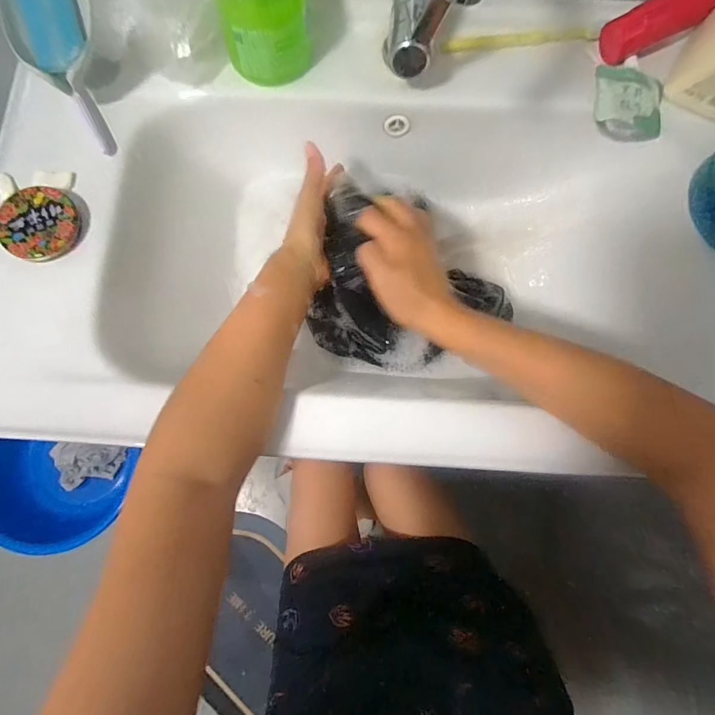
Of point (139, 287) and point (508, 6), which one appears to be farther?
point (508, 6)

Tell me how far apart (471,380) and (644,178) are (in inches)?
10.50

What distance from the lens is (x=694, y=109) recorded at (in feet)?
1.39

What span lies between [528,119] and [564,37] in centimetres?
8.8

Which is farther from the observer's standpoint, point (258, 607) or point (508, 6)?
point (258, 607)

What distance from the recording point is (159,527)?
22.7 centimetres

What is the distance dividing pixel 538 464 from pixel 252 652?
951 mm

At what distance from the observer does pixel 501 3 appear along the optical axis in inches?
17.14

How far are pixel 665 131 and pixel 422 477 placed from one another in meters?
0.51

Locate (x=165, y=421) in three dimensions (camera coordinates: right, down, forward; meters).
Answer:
(-0.136, 0.046, 0.274)

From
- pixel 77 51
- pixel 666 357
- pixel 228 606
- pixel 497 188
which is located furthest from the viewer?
pixel 228 606

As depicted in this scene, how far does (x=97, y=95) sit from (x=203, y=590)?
19.31 inches

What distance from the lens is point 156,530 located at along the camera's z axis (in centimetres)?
22.4

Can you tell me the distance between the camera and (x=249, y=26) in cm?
36.3

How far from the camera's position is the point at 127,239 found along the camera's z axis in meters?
0.38

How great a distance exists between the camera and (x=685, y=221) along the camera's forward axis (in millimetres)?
414

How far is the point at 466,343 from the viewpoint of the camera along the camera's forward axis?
34.4 centimetres

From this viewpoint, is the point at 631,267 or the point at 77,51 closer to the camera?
the point at 77,51

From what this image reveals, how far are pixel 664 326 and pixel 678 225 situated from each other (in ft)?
0.33

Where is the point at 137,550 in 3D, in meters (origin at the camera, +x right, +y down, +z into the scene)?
(-0.122, 0.106, 0.210)

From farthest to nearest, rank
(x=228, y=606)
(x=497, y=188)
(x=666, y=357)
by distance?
1. (x=228, y=606)
2. (x=497, y=188)
3. (x=666, y=357)

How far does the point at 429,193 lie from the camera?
521 mm

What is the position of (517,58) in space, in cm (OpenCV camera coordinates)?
(16.3, -30.7, 43.4)
